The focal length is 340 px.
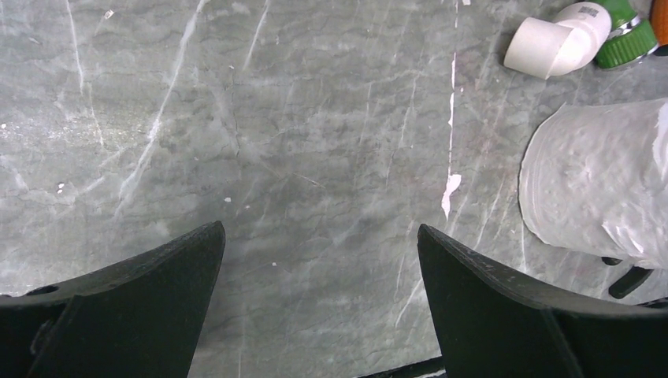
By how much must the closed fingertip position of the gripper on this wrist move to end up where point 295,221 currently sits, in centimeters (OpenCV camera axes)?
(-1.5, 0.0, 4.6)

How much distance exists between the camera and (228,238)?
7.08 inches

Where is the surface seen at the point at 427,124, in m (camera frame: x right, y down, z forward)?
(0.063, -0.045, 0.228)

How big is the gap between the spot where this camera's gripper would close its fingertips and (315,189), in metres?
0.053

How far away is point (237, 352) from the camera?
0.612 ft

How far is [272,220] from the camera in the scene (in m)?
0.189

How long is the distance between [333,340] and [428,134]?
147mm

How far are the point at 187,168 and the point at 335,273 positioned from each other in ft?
0.342

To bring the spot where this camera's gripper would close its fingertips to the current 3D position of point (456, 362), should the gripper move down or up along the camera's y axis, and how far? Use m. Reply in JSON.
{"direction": "down", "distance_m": 0.036}

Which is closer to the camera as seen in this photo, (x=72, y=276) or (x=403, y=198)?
(x=72, y=276)

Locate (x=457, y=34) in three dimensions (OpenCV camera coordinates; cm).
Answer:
(8.6, -10.8, 23.3)

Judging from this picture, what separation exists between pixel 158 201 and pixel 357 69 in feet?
0.435

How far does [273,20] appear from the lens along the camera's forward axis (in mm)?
181

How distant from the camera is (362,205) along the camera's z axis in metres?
0.212

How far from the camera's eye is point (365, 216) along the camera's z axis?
21.4cm

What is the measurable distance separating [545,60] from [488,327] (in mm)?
210

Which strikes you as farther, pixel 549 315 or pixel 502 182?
pixel 502 182

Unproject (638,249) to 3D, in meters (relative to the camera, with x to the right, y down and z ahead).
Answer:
(0.188, 0.036, 0.207)

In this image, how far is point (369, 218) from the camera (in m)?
0.215

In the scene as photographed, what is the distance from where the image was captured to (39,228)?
14.6cm

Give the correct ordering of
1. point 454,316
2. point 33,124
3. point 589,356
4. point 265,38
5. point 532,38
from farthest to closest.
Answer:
point 532,38, point 265,38, point 33,124, point 454,316, point 589,356

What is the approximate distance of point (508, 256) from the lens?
271mm

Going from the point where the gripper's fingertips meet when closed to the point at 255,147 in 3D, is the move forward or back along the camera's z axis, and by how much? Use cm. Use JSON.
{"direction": "forward", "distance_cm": 3.3}

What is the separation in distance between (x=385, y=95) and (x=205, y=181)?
0.119m

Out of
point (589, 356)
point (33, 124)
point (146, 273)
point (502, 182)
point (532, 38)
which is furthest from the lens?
point (502, 182)

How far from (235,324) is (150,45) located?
0.148 m
